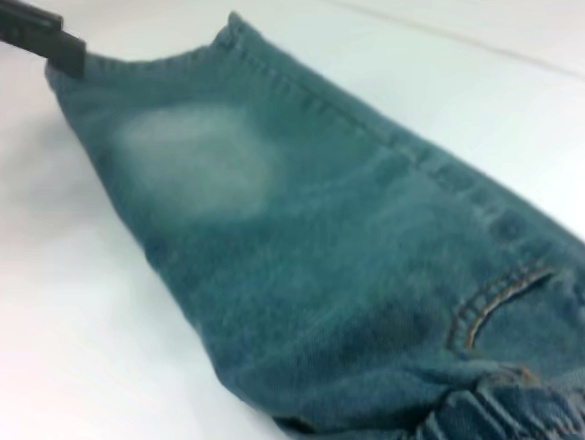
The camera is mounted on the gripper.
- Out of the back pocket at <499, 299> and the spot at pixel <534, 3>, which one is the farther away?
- The farther one is the spot at pixel <534, 3>.
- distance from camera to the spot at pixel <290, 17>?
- I'd estimate 57.7 centimetres.
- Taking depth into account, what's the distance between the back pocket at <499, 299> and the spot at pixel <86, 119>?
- I'd say 31.9 centimetres.
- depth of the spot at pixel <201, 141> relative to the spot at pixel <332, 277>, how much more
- The spot at pixel <201, 141> sits 12.2 centimetres further back.
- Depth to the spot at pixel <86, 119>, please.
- About 44.6 centimetres from the camera.
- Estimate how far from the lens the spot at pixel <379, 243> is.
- That's 29.7 centimetres.
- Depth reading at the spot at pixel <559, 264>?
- Roughly 26.4 centimetres from the viewpoint.
